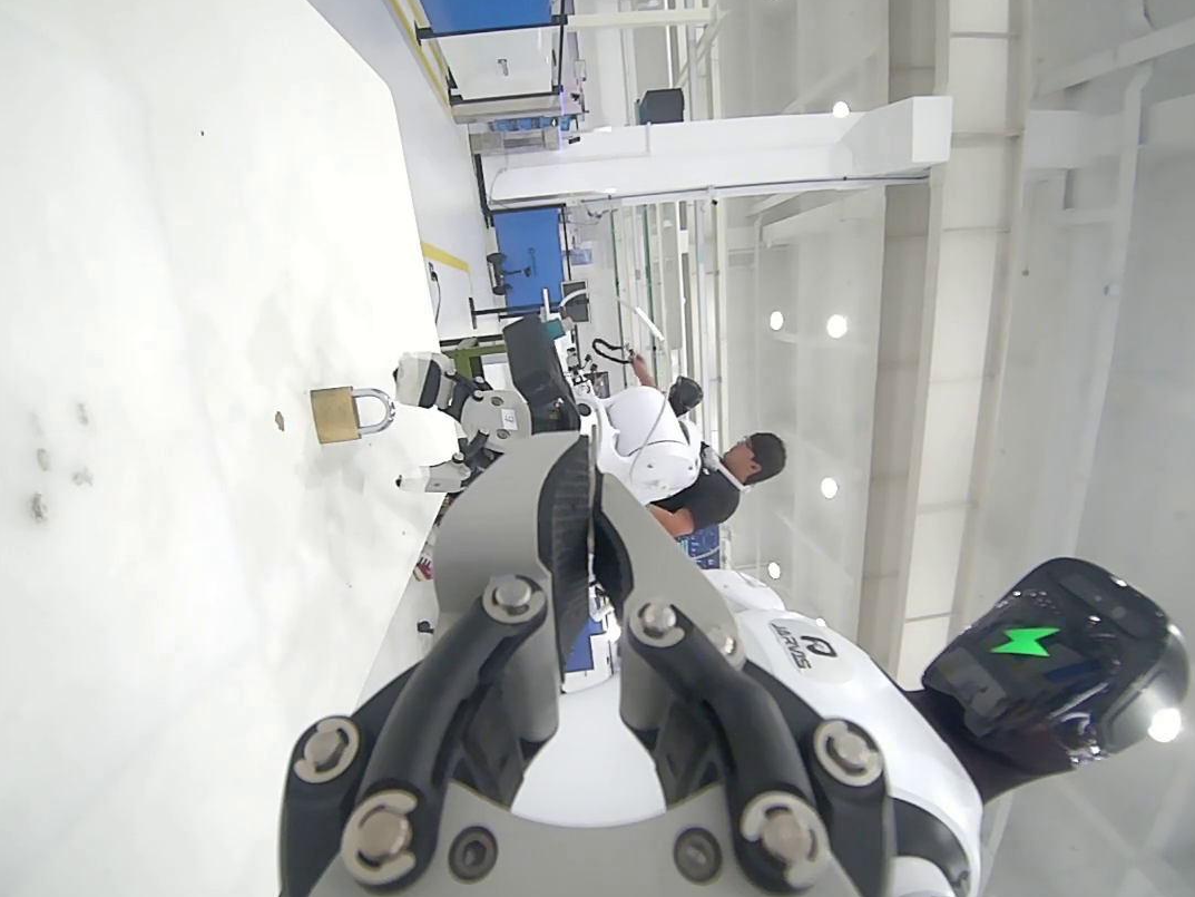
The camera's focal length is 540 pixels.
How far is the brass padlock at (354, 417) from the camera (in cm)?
44.0
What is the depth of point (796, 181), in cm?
357.1
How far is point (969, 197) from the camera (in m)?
3.112
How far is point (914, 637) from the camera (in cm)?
413.4
